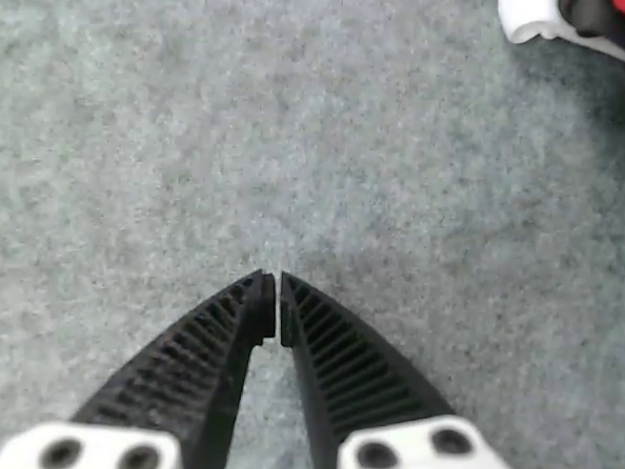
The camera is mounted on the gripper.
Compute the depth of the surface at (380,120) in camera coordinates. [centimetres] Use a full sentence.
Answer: Looking through the camera, the surface at (380,120) is about 13.5 cm away.
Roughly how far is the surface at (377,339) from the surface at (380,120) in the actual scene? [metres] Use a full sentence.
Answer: distance from the surface at (377,339) to the surface at (380,120) is roughly 0.064 m
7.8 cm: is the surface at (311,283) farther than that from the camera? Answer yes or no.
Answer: yes
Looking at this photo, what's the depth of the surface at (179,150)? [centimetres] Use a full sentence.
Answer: From the viewpoint of this photo, the surface at (179,150) is 14.0 cm away.
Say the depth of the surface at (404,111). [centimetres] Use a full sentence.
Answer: The camera is separated from the surface at (404,111) by 13.5 cm.
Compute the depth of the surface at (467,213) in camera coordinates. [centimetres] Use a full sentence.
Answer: The surface at (467,213) has a depth from the camera of 13.2 cm.
